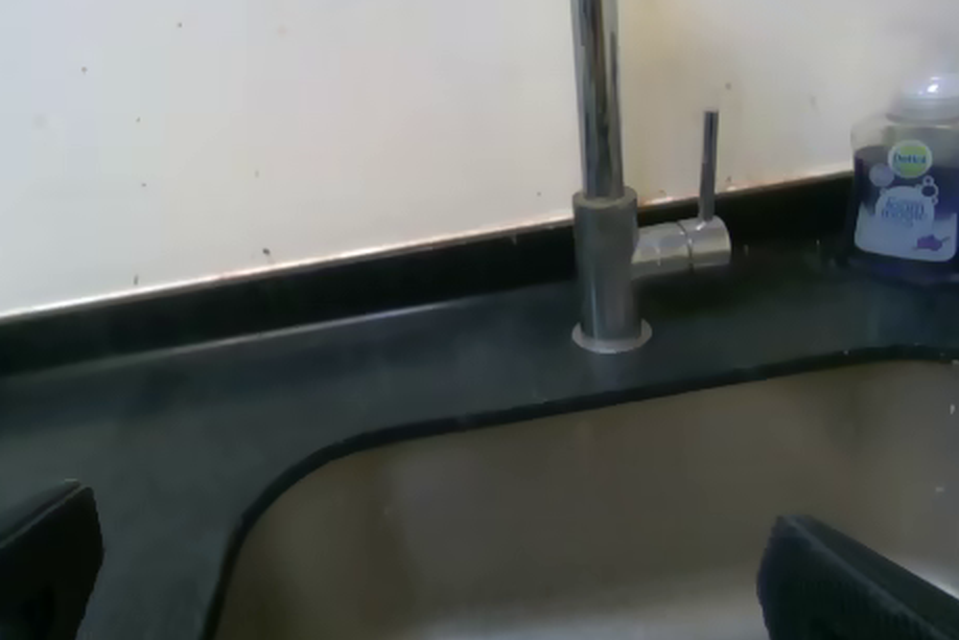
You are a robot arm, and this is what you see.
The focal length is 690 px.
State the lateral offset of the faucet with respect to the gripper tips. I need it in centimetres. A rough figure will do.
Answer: right: 11
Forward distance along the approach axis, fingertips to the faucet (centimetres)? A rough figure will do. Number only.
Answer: 30
